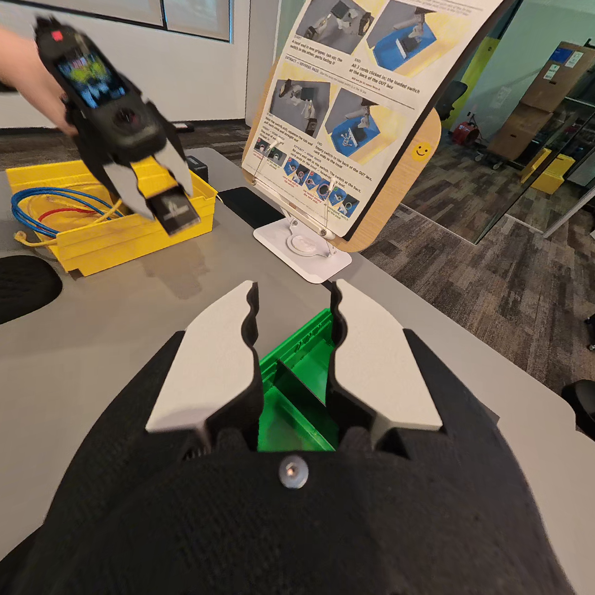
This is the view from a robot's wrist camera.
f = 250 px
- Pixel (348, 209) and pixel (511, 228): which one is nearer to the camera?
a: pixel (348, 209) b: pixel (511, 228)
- a
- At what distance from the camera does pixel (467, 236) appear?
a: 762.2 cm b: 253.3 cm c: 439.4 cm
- b
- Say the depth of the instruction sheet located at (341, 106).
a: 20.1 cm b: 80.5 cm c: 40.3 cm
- c
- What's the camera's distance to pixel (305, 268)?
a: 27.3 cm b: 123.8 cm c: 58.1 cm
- c
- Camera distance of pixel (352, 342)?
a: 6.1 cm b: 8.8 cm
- b
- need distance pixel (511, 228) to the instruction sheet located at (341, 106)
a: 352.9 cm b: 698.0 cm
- a
